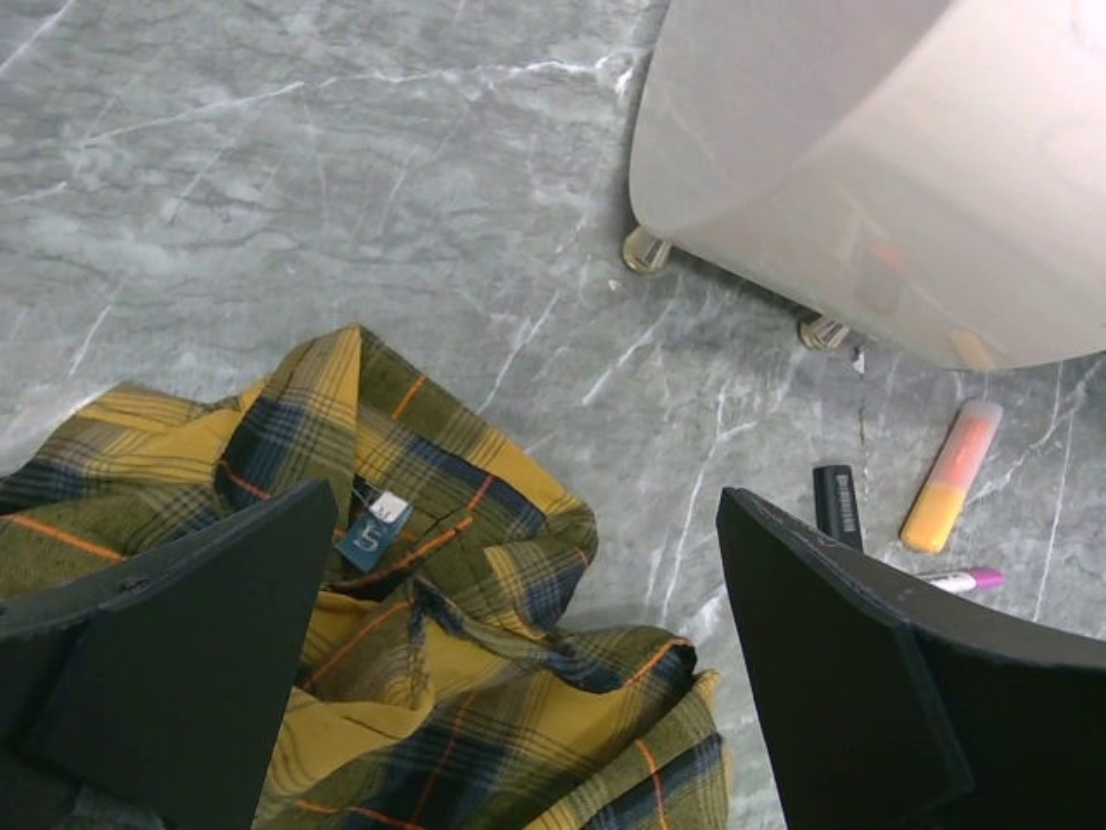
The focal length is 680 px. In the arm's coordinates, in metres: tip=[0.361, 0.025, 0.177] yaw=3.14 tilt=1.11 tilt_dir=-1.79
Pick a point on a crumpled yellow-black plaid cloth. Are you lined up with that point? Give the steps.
Crumpled yellow-black plaid cloth: at (450, 727)
Where the gripper would land if it went straight down: (402, 517)
Error right in the image ≈ 0.026 m
Error up in the image ≈ -0.084 m
Image right, in the arm's axes = (cos(yaw), sin(yaw)) = (cos(3.14), sin(3.14)) = (-1.000, 0.002)
Image up, in the arm's axes = (-sin(yaw), cos(yaw)) = (-0.002, -1.000)
Move = error right · image right + error up · image up = 0.026 · (-1.000, 0.002) + (-0.084) · (-0.002, -1.000) = (-0.026, 0.084) m
New position = tip + move = (0.361, 0.025) + (-0.026, 0.084) = (0.335, 0.109) m
Length of the move = √((-0.026)² + 0.084²) = 0.088 m
Lined up (within 0.02 m)? 0.088 ≥ 0.02, so no
